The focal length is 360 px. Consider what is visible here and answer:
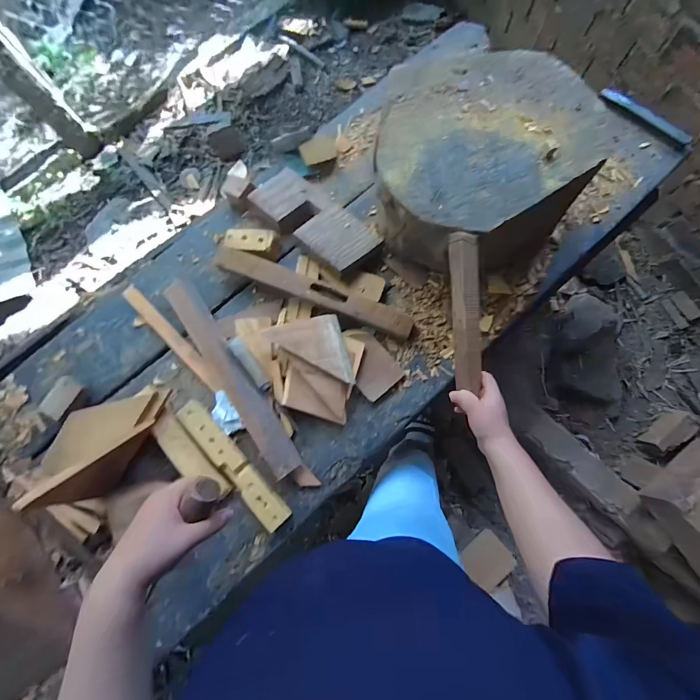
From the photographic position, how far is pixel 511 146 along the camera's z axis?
637mm

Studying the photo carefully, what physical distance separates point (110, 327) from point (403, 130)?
2.364ft

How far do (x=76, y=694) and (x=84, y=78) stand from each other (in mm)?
2262

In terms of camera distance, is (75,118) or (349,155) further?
(75,118)

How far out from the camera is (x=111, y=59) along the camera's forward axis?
172.3 centimetres

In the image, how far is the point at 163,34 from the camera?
171.9cm

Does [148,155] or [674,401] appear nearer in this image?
[674,401]

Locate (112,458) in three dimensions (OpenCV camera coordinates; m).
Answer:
(-0.409, 0.186, 0.627)

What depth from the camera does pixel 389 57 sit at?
1.70 metres

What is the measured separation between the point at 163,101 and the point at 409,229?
1.49m

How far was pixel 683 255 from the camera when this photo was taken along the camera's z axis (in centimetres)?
129.5

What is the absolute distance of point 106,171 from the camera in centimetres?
152.9

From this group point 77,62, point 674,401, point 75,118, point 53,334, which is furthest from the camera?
point 77,62

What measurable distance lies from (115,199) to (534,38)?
1802mm

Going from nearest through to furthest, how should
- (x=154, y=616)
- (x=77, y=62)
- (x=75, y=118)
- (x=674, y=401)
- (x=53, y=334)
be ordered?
(x=154, y=616) → (x=53, y=334) → (x=674, y=401) → (x=75, y=118) → (x=77, y=62)

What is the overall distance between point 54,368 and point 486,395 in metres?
0.84

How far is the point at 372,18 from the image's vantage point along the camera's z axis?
169.2 centimetres

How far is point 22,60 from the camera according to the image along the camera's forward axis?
1242 millimetres

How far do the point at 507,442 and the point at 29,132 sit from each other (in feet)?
7.23

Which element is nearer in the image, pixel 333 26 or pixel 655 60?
pixel 655 60

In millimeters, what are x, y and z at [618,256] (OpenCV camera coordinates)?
(1028, -359, 1393)

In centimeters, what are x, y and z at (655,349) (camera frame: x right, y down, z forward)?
(112.4, -0.1, 133.7)

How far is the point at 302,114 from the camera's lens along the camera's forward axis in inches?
62.81
